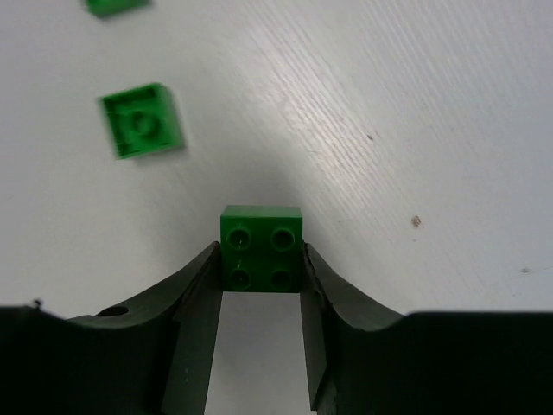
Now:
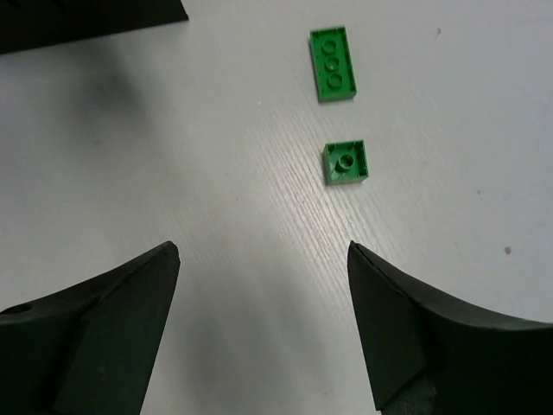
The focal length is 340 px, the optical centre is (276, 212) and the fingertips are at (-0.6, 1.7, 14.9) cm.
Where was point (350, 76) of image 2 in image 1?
out of view
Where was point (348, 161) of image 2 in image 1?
[141, 122]
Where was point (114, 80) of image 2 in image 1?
out of view
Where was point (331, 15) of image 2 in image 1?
out of view
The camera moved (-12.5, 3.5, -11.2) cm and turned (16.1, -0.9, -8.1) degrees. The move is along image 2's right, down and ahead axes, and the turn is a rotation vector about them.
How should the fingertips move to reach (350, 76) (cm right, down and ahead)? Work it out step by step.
Same point in image 1: out of view, so can't triangulate
Estimated depth ≈ 30.0 cm
Right of the camera = (x - centre x) × depth / focal length = (350 - 276) × 30.0 / 340 = 6.5 cm
Down from the camera = (y - centre y) × depth / focal length = (76 - 212) × 30.0 / 340 = -12.0 cm
Offset = (right, down, depth) - fingertips = (6.5, -12.0, 30.0) - (-0.6, 1.7, 14.9) = (7.1, -13.7, 15.1) cm
Between the fingers? no
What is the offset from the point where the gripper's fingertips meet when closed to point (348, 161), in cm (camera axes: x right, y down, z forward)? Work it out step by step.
Same point in image 1: (141, 122)
Lens distortion: small
Corrected for the turn = (141, 122) rotated by (-16.1, 0.9, 8.1) degrees = (159, 203)
Disparity in x = 159 - 348 = -189 px
Pixels from centre = 159 - 276 = -117 px
Depth = (focal length × move right - pixels from centre × move ahead) / disparity = (340 × (-12.5) - (-117) × (-11.2)) / (-189) = (-4250 - 1310.4) / (-189) = -5560.4 / (-189) = 29.4 cm
Right of the camera = (x - centre x) × depth / focal length = (348 - 276) × 29.4 / 340 = 6.2 cm
Down from the camera = (y - centre y) × depth / focal length = (161 - 212) × 29.4 / 340 = -4.4 cm
Offset = (right, down, depth) - fingertips = (6.2, -4.4, 29.4) - (-0.6, 1.7, 14.9) = (6.8, -6.1, 14.5) cm
Between the fingers? no
